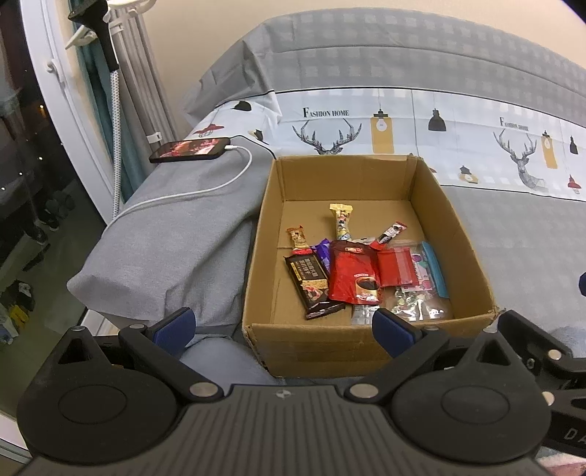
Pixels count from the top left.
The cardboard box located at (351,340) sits 260 mm from the camera.
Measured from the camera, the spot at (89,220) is 1007 mm away.
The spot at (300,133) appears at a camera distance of 723 mm.
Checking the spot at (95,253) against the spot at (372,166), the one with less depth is the spot at (95,253).
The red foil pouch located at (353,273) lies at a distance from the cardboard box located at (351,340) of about 136 mm.
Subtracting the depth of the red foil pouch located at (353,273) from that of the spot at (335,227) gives 109 mm.
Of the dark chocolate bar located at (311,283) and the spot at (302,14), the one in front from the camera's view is the dark chocolate bar located at (311,283).
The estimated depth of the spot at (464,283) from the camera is 305 mm.
